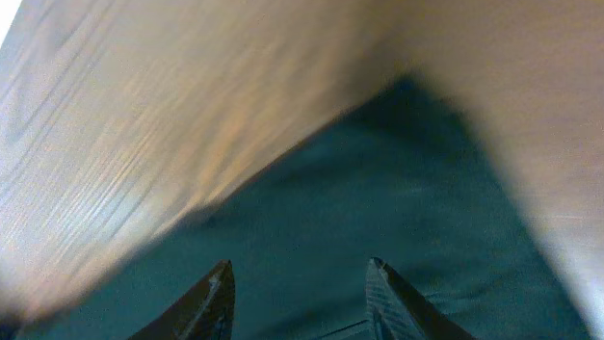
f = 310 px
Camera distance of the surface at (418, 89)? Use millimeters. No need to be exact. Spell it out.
one hundred seventy-nine millimetres
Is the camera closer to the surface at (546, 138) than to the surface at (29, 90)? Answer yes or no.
yes
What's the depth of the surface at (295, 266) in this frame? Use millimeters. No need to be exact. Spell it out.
two hundred seventeen millimetres
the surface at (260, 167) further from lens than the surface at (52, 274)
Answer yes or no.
no
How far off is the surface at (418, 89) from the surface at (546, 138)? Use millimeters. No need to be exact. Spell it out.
sixty-seven millimetres
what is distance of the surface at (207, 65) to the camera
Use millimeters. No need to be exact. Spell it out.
two hundred forty-three millimetres
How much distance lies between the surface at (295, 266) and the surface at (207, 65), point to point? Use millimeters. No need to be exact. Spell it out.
one hundred sixty-six millimetres
